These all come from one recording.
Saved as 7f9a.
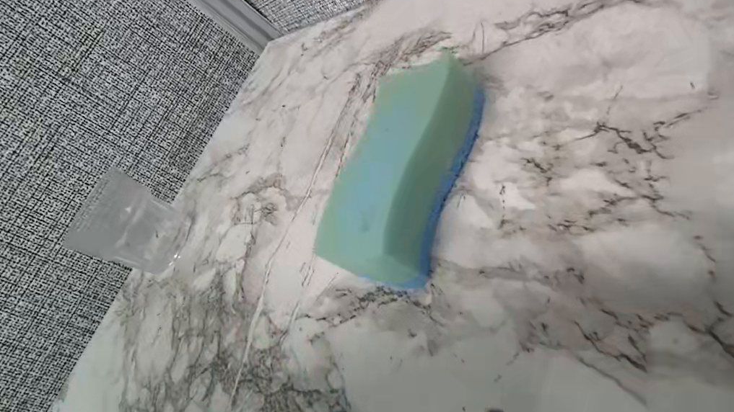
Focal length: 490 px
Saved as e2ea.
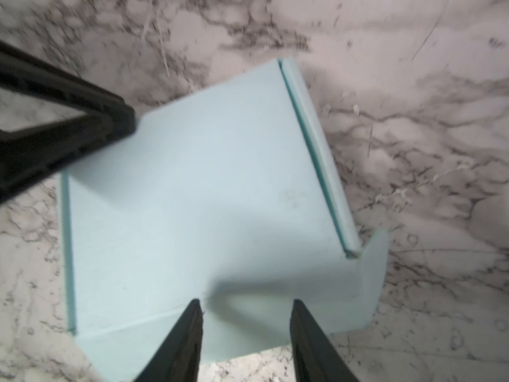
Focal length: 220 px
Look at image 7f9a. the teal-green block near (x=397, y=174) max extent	4.5in.
